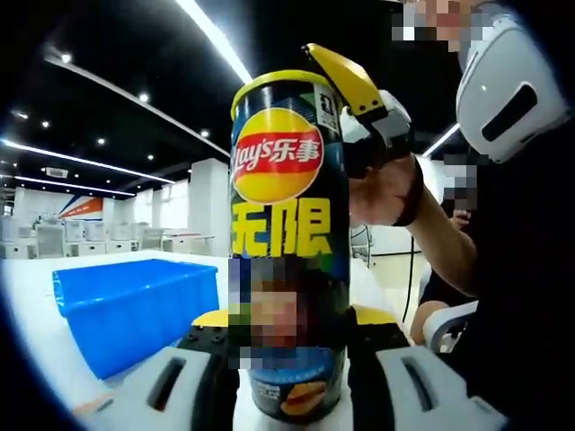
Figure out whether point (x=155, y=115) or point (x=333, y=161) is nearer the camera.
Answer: Point (x=333, y=161)
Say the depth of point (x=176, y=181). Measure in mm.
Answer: ~4954 millimeters
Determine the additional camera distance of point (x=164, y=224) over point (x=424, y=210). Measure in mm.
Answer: ~4626 millimeters
